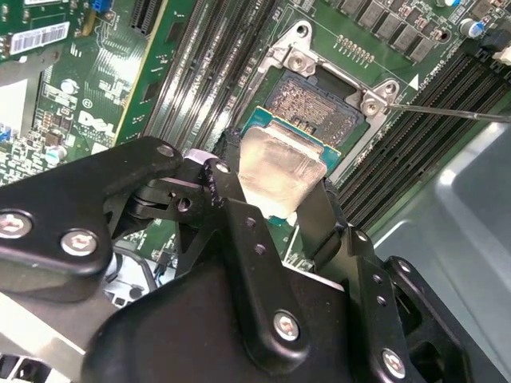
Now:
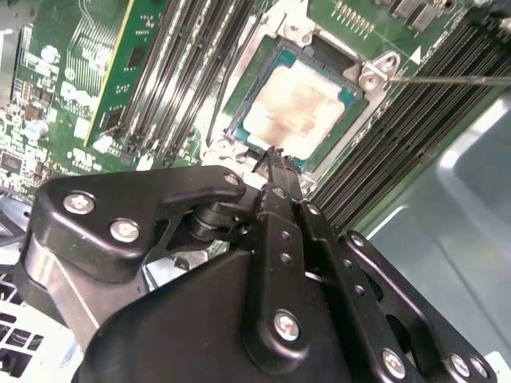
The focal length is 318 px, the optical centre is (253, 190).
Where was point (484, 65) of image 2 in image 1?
[479, 90]
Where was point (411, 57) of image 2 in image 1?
[410, 84]
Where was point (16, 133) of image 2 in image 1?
[36, 157]
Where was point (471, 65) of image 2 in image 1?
[466, 91]
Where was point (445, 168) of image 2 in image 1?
[444, 185]
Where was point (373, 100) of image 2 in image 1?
[374, 124]
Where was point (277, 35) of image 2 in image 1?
[282, 66]
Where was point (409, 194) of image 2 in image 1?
[410, 209]
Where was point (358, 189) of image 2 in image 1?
[361, 205]
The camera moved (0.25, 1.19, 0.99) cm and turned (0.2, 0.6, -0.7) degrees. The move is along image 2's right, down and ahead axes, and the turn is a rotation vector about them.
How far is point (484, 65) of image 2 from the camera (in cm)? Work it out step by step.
Same point in image 1: (479, 90)
Lens distortion: small
Without the rotation = (479, 90) rotated by (-0.2, -0.6, 0.7) degrees = (475, 95)
Shift in y = 95 − 65 = 30 px
Pixels from centre = 95 − 190 = -95 px
Depth = (focal length × move down − pixels from centre × move ahead) ÷ shift = (318 × 1.19 − (-95) × 0.99) ÷ 30 = (378.42 − (-94.05)) ÷ 30 = 472.47 ÷ 30 = 15.7 cm
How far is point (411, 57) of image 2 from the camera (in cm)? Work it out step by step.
Same point in image 1: (410, 84)
Lens distortion: small
Without the rotation = (410, 84) rotated by (-0.2, -0.6, 0.7) degrees = (407, 88)
Shift in y = 88 − 57 = 31 px
Pixels from centre = 88 − 190 = -102 px
Depth = (focal length × move down − pixels from centre × move ahead) ÷ shift = (318 × 1.19 − (-102) × 0.99) ÷ 31 = (378.42 − (-100.98)) ÷ 31 = 479.4 ÷ 31 = 15.5 cm
